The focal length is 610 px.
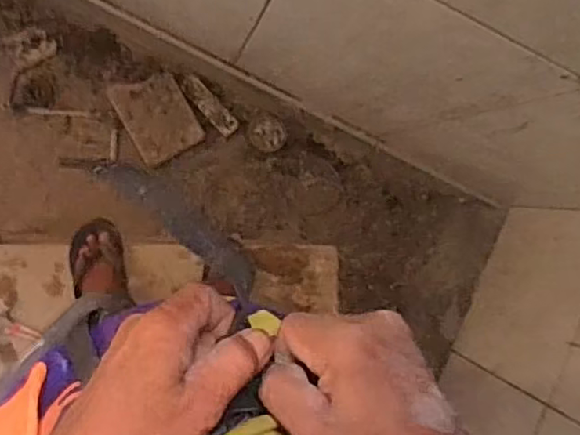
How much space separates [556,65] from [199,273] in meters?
0.790

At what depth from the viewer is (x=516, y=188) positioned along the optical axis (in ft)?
4.778

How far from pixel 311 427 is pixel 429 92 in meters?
0.892

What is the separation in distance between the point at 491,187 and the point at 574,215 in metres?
0.235

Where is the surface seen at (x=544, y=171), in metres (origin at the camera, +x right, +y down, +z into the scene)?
(0.525, -0.098, 1.298)

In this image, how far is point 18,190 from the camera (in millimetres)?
1947

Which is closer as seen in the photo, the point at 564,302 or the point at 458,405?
the point at 564,302

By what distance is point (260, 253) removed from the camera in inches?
50.76

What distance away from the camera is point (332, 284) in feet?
4.358

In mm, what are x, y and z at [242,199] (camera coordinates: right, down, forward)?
(-156, -60, 1976)

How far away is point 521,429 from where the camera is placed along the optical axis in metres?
1.289

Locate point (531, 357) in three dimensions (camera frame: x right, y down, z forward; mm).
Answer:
(513, 295, 1367)

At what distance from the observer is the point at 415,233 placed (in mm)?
2107

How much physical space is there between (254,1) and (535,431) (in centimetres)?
97.2

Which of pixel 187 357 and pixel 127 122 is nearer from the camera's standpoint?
pixel 187 357

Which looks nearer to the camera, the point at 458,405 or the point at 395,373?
the point at 395,373

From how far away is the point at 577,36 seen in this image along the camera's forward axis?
27.04 inches

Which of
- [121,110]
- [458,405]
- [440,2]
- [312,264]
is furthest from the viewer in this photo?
[121,110]

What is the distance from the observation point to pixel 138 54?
6.180ft

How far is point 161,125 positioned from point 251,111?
0.959ft

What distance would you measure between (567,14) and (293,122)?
128.5cm

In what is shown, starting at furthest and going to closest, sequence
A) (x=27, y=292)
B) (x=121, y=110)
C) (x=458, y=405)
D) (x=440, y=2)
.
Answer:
(x=121, y=110)
(x=458, y=405)
(x=27, y=292)
(x=440, y=2)

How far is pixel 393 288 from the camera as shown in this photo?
193.2 cm
